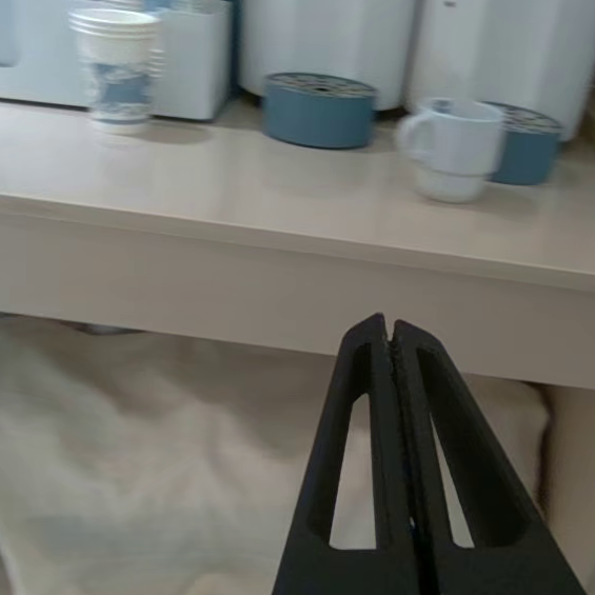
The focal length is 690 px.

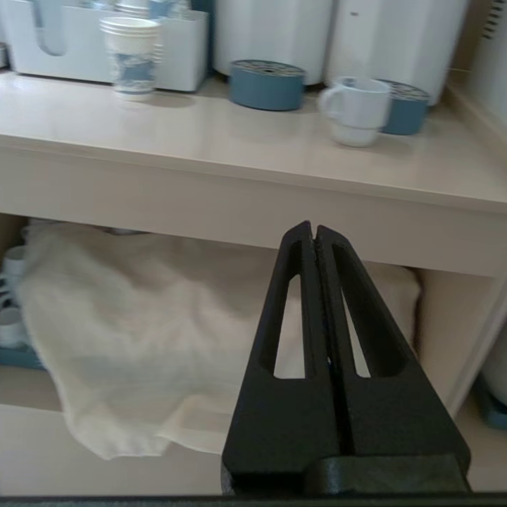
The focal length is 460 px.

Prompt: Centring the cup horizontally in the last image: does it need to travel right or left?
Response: left

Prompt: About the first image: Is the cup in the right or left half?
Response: right

